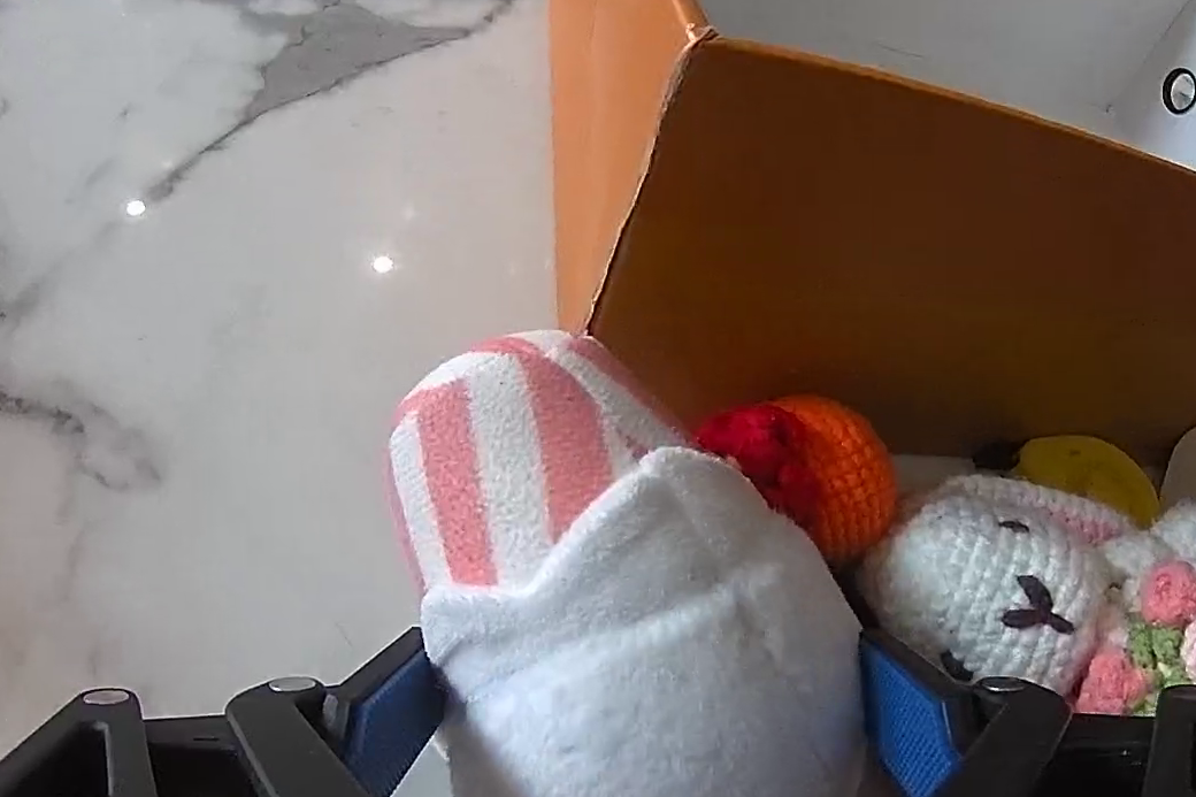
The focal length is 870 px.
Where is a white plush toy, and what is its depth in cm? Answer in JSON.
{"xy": [652, 663], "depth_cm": 11.5}
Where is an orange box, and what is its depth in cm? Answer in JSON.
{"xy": [972, 248], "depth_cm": 16.3}
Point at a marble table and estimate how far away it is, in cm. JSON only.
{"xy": [110, 190], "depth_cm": 21.4}
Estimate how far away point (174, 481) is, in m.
0.179
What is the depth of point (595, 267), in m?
0.171
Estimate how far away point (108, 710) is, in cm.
8.2
